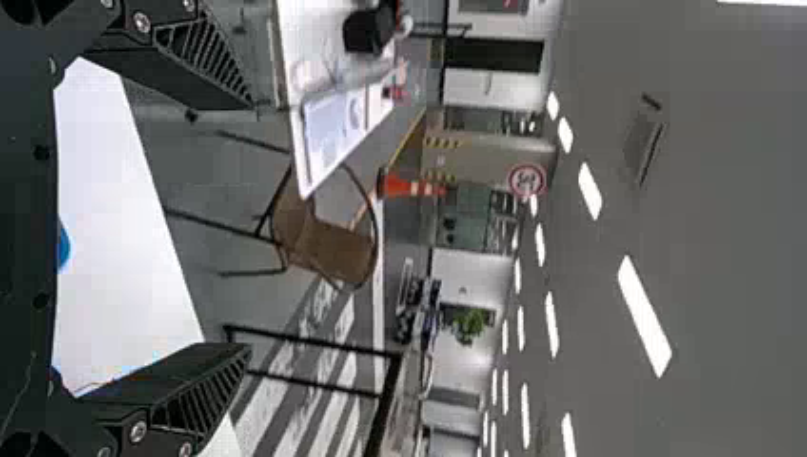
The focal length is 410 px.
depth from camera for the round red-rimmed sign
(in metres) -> 4.84 metres
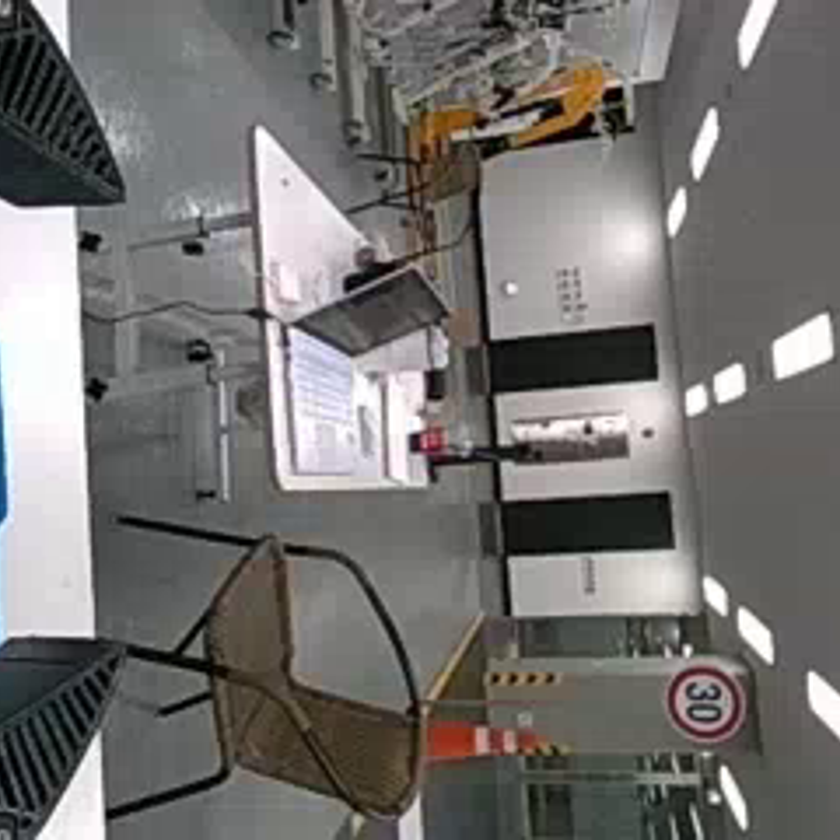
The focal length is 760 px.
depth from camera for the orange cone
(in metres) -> 4.55 metres
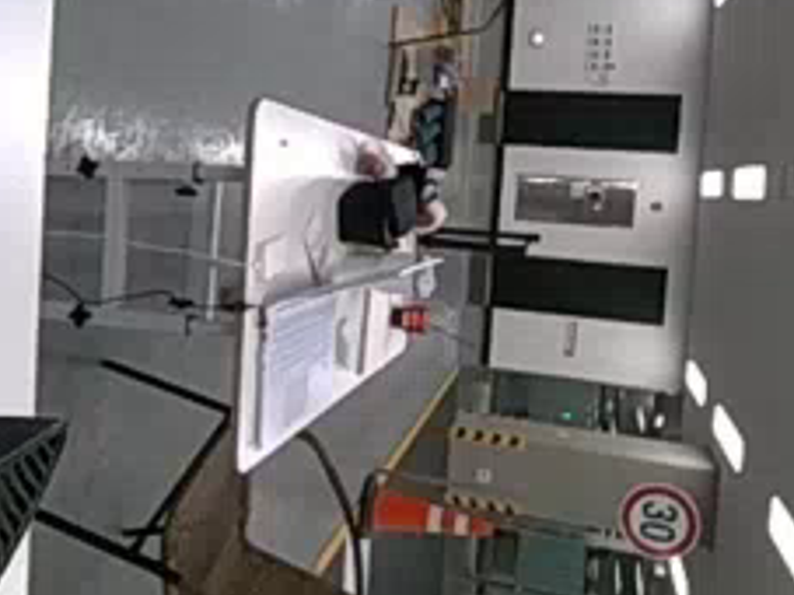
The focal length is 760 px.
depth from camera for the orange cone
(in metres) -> 4.72 metres
